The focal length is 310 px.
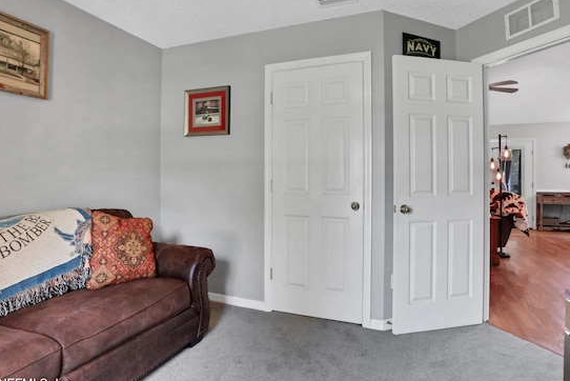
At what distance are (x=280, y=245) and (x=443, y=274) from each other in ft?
4.29

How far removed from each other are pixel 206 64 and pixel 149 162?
110 centimetres

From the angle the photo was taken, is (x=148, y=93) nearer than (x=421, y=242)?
No

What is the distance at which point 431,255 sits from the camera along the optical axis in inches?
94.2

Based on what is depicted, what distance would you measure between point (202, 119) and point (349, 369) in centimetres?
238

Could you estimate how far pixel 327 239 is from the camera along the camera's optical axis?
8.42 feet

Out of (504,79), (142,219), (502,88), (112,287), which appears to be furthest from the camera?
(504,79)

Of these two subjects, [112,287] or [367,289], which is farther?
[367,289]

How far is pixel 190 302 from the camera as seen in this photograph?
2116 mm

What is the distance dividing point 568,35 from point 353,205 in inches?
68.2

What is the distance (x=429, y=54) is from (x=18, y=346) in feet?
10.1

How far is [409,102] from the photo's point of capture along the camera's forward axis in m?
2.33

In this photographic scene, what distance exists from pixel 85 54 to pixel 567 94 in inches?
285

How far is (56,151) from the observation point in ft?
7.58

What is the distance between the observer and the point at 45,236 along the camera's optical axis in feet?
6.10

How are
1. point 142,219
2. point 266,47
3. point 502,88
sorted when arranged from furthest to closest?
point 502,88 > point 266,47 > point 142,219

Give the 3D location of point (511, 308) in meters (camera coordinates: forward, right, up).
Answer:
(2.74, 1.99, -1.04)

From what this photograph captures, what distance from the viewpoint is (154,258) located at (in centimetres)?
220

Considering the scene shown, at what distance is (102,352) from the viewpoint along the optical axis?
61.2 inches

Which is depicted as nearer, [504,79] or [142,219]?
[142,219]

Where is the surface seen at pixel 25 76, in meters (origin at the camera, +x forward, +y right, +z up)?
(2.09, -1.72, 0.76)

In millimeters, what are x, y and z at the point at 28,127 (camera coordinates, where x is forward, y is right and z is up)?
(2144, -1727, 425)

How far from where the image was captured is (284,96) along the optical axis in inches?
104
